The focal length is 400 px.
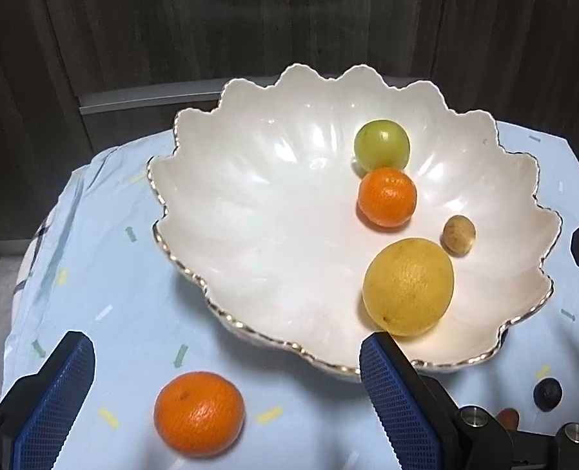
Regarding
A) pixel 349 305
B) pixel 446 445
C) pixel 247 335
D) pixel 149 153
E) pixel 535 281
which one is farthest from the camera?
pixel 149 153

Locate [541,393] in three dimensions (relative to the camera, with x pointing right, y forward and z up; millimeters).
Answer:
(172, 210, -102)

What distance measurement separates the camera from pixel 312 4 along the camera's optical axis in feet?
1.616

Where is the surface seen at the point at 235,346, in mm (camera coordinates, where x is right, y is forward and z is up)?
(-32, 235, -68)

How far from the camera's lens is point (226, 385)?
18.9 centimetres

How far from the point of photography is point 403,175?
28.8cm

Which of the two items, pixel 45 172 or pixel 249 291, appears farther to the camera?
pixel 45 172

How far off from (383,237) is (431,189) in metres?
0.075

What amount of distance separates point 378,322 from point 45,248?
0.248 metres

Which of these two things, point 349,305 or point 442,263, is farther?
point 349,305

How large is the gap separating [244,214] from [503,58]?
1.852ft

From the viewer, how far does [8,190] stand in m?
0.668

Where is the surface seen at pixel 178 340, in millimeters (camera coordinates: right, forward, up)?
(-67, 234, -66)

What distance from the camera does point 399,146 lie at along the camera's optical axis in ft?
1.009

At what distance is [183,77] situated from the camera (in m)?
0.558

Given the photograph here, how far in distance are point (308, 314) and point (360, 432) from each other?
0.081 metres

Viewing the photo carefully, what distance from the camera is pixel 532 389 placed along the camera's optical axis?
0.717 ft

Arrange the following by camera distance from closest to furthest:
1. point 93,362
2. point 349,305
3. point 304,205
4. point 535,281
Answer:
point 93,362 < point 535,281 < point 349,305 < point 304,205

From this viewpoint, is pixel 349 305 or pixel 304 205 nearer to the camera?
pixel 349 305

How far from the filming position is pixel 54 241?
10.63 inches

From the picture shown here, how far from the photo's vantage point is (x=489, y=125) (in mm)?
301

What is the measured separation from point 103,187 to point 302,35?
0.376 m

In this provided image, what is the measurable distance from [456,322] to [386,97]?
0.213m
